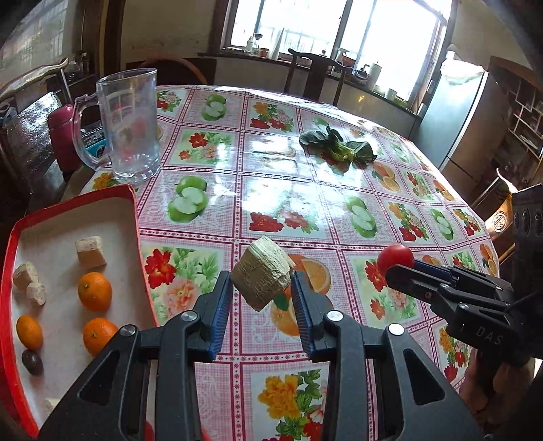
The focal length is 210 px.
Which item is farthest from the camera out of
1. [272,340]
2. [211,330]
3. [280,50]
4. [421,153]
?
[280,50]

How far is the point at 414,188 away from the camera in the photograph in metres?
0.394

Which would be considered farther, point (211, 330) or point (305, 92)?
point (305, 92)

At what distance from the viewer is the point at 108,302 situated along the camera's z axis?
0.136m

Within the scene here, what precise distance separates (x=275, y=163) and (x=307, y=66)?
136.2 centimetres

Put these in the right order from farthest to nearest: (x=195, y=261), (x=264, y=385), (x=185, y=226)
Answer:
(x=185, y=226) → (x=195, y=261) → (x=264, y=385)

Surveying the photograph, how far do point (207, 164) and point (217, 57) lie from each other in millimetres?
1438

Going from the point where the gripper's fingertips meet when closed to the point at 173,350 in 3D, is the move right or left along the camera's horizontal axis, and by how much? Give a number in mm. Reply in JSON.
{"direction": "left", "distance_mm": 30}

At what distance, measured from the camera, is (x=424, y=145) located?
1246 mm

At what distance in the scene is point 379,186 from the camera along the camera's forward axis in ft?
1.189

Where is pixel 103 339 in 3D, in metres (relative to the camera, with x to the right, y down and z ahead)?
(-0.116, 0.086, 0.102)

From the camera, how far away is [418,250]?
0.271 meters

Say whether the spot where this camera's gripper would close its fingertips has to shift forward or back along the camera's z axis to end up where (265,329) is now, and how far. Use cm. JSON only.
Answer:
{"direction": "forward", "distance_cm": 3.6}

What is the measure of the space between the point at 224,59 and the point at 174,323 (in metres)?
1.675

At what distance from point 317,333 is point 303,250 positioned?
16.4 centimetres

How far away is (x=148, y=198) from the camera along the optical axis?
0.787 feet

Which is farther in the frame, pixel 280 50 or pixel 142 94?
pixel 280 50

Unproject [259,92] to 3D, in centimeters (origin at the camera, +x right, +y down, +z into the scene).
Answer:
(-0.3, -31.3, 43.3)

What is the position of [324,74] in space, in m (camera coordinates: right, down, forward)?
(0.436, -1.020, 1.128)

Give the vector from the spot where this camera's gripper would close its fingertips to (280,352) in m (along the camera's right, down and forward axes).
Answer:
(0.017, 0.078, 0.024)

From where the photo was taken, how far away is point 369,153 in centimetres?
40.1

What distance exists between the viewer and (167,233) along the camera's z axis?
0.696 ft

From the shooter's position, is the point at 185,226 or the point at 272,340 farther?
the point at 185,226

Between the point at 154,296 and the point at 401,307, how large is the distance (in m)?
0.274

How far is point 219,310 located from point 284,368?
11.0 cm

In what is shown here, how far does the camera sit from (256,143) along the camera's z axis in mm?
359

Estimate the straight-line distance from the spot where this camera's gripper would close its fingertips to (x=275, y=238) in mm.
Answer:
108
